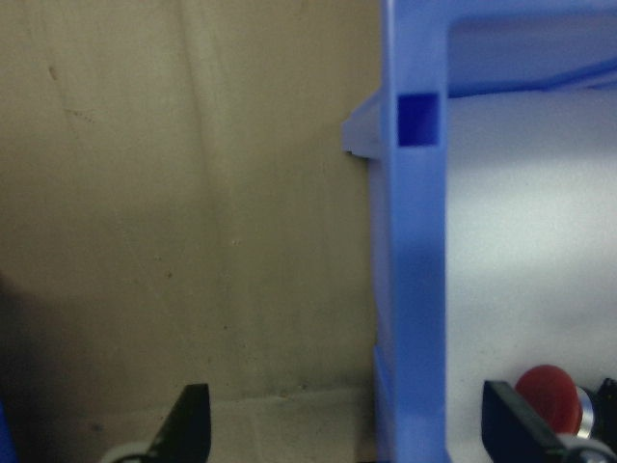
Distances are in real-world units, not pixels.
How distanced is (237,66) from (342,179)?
2.92 inches

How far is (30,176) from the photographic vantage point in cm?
22.1

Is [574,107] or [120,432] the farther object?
[120,432]

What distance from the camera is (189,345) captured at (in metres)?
0.238

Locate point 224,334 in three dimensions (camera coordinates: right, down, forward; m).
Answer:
(-0.047, 0.055, 0.237)

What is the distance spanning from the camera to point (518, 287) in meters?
0.225

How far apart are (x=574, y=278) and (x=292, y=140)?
15.8cm

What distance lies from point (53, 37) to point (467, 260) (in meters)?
0.227

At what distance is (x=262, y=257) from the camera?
229 millimetres

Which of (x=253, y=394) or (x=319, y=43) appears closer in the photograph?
(x=319, y=43)

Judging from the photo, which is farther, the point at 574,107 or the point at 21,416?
the point at 21,416

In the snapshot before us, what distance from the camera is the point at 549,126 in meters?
0.213

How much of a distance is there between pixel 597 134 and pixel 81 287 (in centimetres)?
26.9

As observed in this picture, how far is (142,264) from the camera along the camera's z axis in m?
0.230

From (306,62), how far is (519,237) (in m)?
0.135

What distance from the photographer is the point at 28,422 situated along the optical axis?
24.6 centimetres

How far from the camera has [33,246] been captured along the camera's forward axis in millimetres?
228

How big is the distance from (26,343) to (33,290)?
0.031m

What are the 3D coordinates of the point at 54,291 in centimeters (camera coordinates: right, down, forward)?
(-13.5, 3.2, 23.2)

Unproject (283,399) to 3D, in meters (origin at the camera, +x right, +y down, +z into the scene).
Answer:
(-0.016, 0.092, 0.243)

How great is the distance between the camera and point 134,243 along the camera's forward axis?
22.8 centimetres
